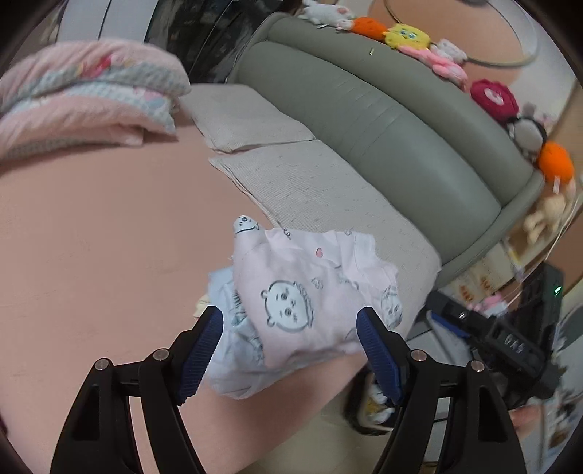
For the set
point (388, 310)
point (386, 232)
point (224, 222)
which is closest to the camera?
point (388, 310)

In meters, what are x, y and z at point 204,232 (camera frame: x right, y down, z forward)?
(-0.170, -0.030, 0.427)

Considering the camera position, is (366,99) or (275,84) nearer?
(366,99)

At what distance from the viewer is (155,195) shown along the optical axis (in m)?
0.422

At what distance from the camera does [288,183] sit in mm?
590

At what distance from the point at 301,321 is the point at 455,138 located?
738mm

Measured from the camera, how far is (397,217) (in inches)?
24.80

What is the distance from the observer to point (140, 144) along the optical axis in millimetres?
484

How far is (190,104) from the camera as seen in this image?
26.56 inches

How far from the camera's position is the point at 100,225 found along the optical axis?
32.2 centimetres

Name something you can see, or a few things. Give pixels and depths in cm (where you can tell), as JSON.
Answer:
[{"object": "grey-green headboard", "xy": [383, 120], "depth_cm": 61.6}, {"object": "plush toys", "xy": [492, 98]}]

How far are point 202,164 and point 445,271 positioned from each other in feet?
2.643

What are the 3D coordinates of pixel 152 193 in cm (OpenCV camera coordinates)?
(-30.3, -12.0, 42.2)

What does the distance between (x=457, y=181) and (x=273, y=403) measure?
0.731 metres

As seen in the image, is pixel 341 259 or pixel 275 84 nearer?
pixel 341 259

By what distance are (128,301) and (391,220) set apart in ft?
2.195

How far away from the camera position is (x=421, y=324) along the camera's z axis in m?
0.537

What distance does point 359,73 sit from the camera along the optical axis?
62.9cm
